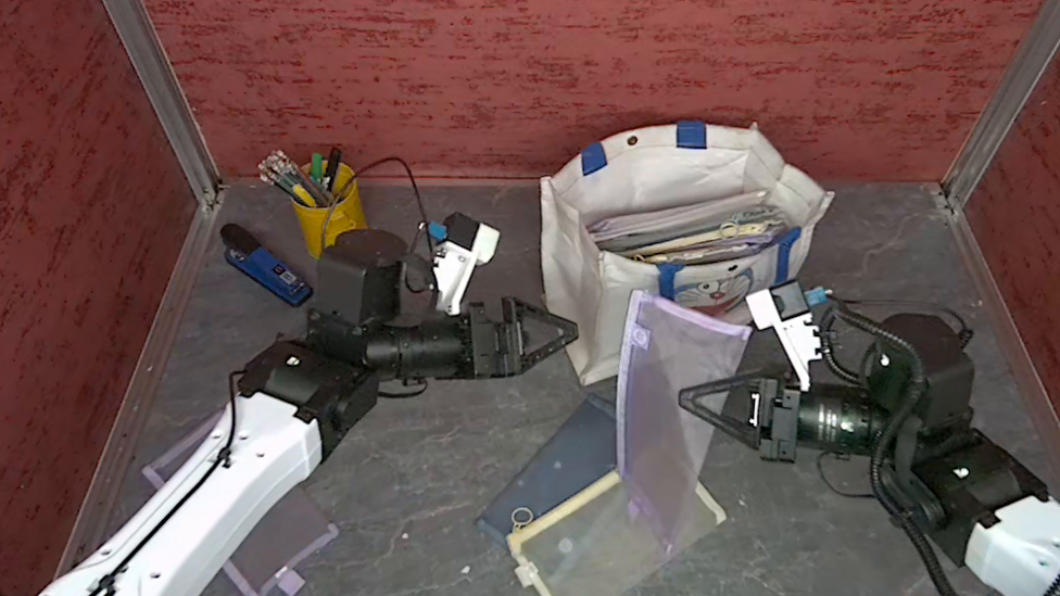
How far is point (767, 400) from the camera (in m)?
0.659
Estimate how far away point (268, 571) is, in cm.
84.2
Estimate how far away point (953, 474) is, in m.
0.577
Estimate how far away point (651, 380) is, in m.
0.738
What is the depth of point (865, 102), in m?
1.145
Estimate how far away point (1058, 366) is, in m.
1.042
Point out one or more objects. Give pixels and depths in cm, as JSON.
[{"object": "pens in cup", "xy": [311, 185], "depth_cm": 105.0}, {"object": "blue stapler", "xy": [242, 250], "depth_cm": 109.1}]
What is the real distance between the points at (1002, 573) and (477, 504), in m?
0.545
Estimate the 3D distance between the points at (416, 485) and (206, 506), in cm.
46.0
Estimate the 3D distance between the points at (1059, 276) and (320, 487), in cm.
97.8
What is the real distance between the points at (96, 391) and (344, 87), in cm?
51.3
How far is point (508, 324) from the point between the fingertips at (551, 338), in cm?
10.1
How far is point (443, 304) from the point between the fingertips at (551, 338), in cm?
11.1
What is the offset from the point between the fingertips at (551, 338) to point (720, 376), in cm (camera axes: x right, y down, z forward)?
14.8, 2.8, -4.8
